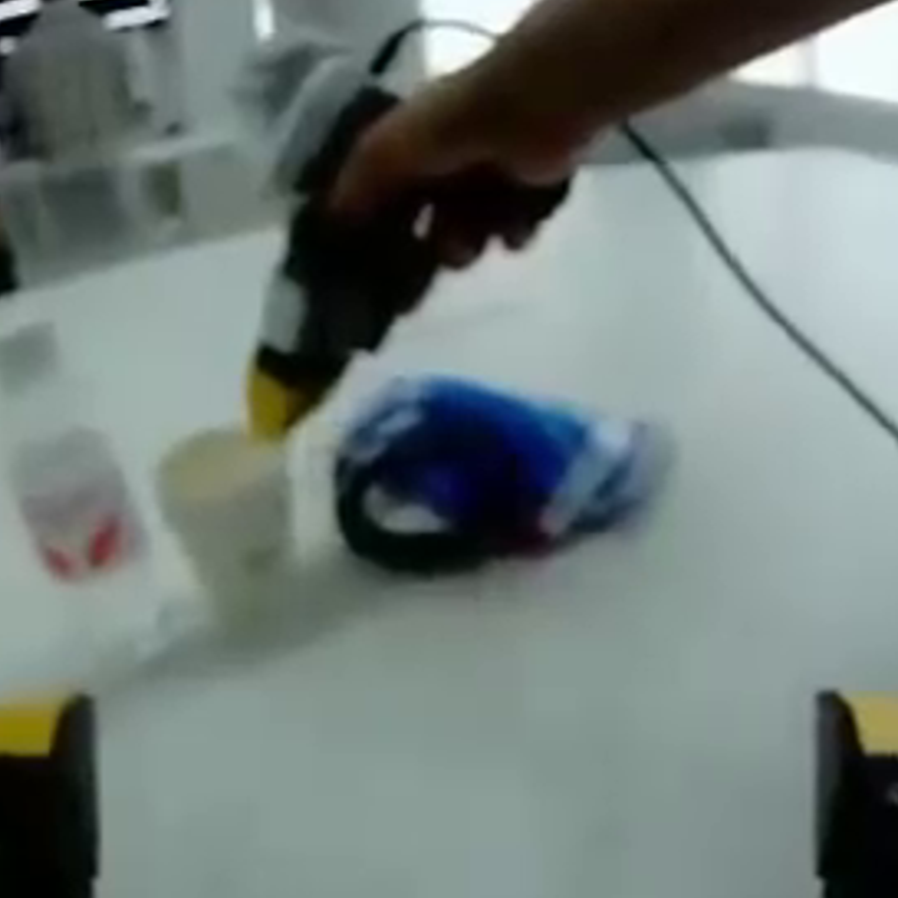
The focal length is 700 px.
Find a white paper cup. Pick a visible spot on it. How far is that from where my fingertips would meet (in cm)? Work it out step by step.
Where the fingertips would meet: pixel (432, 681), depth ~ 12.4 cm
White paper cup: pixel (225, 491), depth ~ 31.1 cm
Forward = object depth - fingertip depth = 31.1 - 12.4 = 18.7 cm
Right of the fingertips ~ -9.9 cm
Down from the fingertips ~ -1.4 cm
Total distance = sqrt(forward**2 + right**2 + down**2) = sqrt(18.7**2 + (-9.9)**2 + (-1.4)**2) = 21.2 cm
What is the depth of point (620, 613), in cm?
33.5
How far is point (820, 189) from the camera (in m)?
1.22
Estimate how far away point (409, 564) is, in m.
0.36
